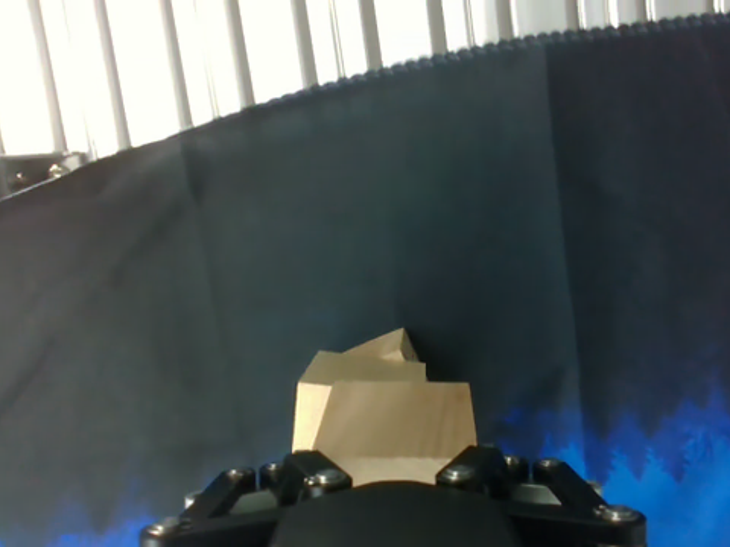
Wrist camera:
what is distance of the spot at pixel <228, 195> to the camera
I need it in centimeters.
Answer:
42.6 centimeters
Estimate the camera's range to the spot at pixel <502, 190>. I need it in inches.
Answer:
16.2 inches
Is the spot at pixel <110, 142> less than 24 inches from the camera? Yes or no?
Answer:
yes
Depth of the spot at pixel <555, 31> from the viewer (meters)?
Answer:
0.397 meters
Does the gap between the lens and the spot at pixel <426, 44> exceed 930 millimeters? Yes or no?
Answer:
no
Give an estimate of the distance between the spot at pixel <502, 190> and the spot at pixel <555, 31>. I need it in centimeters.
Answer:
9.7 centimeters
